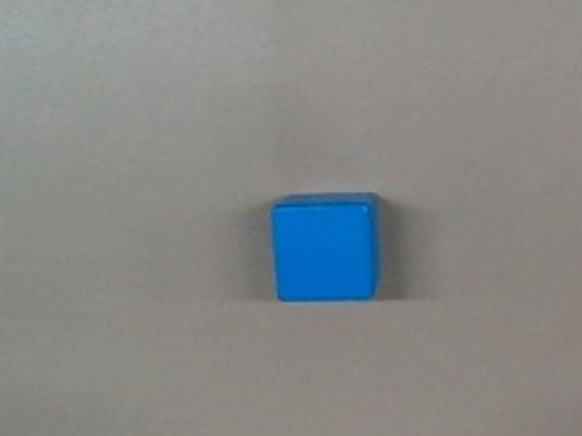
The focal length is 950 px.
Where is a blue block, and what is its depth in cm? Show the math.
Pixel: (325, 232)
Edges: (273, 248), (378, 248)
Span in the image = 378 − 273 = 105 px
Actual span ≈ 5.3 cm
Depth = focal length × actual span / span in the image = 950 × 5.3 / 105 = 48.0 cm
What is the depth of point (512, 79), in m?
0.500
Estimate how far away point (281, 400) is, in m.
0.544
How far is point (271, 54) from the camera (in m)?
0.503
